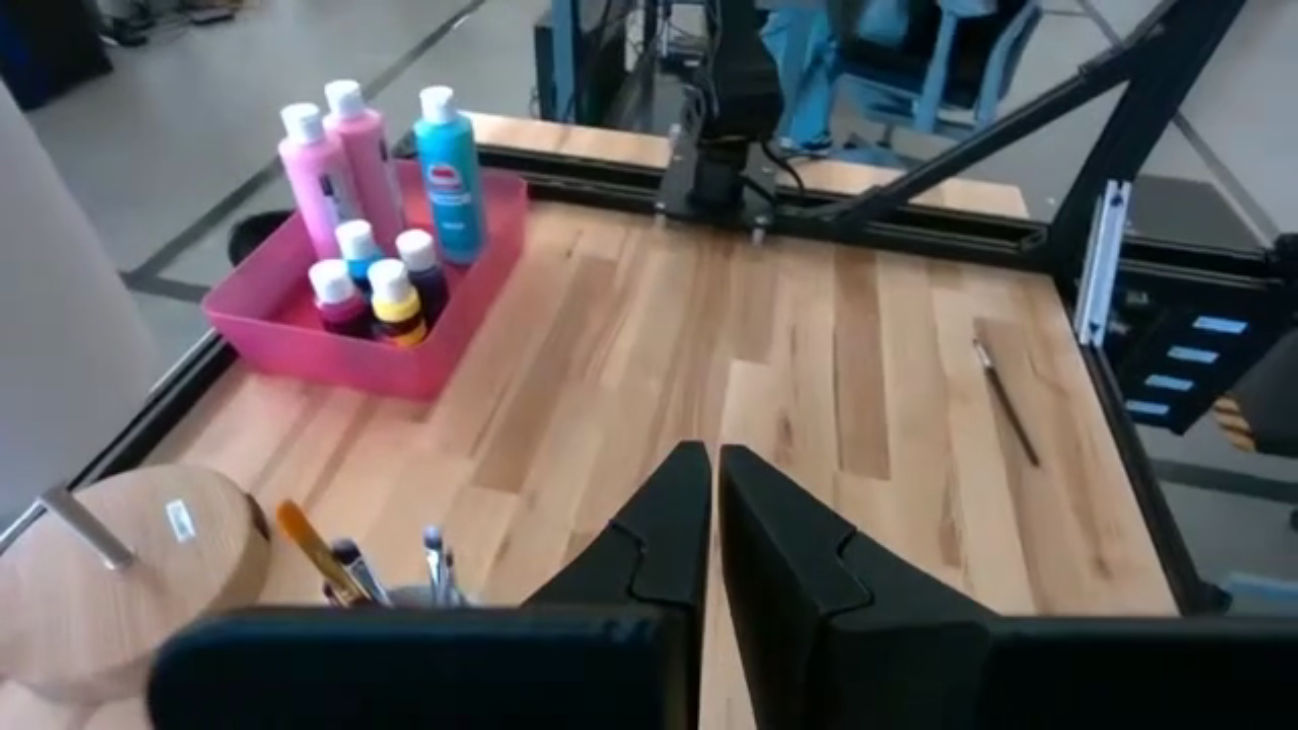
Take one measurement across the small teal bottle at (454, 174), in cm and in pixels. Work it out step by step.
Actual size ≈ 4.6 cm
Edge pixels: (425, 180), (477, 170)
Apparent size = √((477 - 425)² + (180 - 170)²) = 53 px
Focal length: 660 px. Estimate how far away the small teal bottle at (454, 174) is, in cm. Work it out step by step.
Distance = focal length · actual size / apparent size = 660 · 4.6 / 53 = 57.3 cm
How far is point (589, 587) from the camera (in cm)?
6.2
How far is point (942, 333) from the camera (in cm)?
61.6
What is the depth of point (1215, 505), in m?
1.526
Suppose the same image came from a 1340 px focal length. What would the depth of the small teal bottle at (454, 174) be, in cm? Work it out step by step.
Distance = focal length · actual size / apparent size = 1340 · 4.6 / 53 = 116.3 cm
